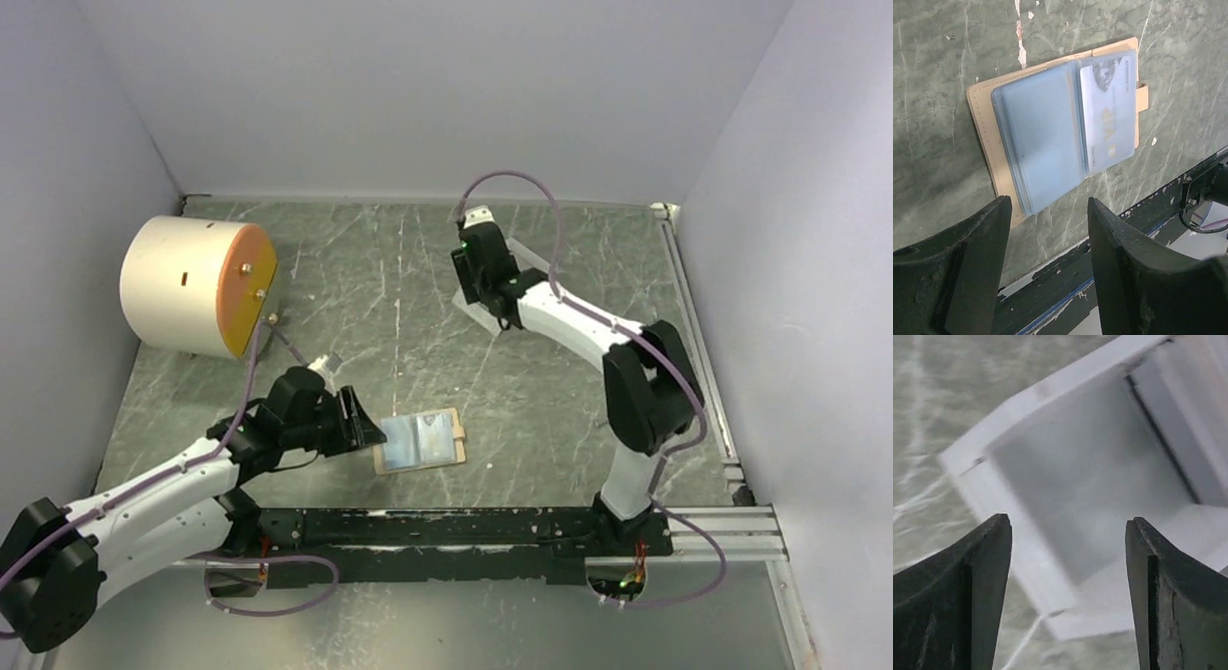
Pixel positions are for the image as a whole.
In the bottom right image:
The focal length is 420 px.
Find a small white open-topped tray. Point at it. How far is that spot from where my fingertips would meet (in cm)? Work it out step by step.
Where the fingertips would meet: at (1075, 519), depth: about 14.9 cm
Small white open-topped tray: at (1065, 466), depth: about 26.2 cm
Forward = object depth - fingertip depth = 26.2 - 14.9 = 11.3 cm
Right of the fingertips: about -0.8 cm
Down from the fingertips: about -2.1 cm
Distance = sqrt(forward^2 + right^2 + down^2) = sqrt(11.3^2 + (-0.8)^2 + (-2.1)^2) = 11.5 cm
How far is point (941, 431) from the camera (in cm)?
24.9
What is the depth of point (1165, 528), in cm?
26.5
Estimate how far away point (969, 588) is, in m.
0.097
